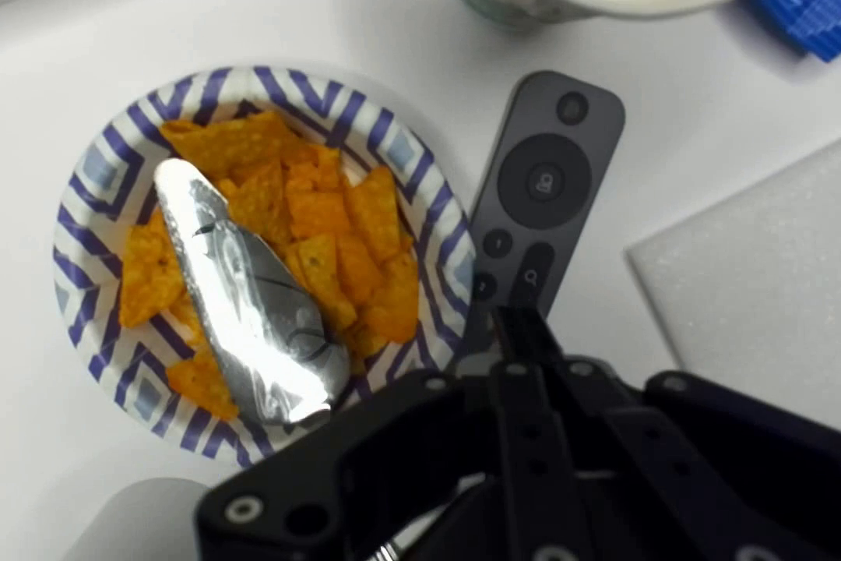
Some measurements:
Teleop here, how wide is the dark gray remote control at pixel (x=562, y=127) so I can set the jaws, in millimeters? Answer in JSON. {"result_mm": 46}
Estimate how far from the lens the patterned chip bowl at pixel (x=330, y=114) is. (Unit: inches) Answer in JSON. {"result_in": 7.9}
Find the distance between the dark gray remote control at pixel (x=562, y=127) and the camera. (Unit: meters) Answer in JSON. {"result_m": 0.230}
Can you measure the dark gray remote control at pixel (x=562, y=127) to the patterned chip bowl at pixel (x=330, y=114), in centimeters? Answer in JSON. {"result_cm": 9.4}
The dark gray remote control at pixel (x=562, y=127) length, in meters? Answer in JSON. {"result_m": 0.118}
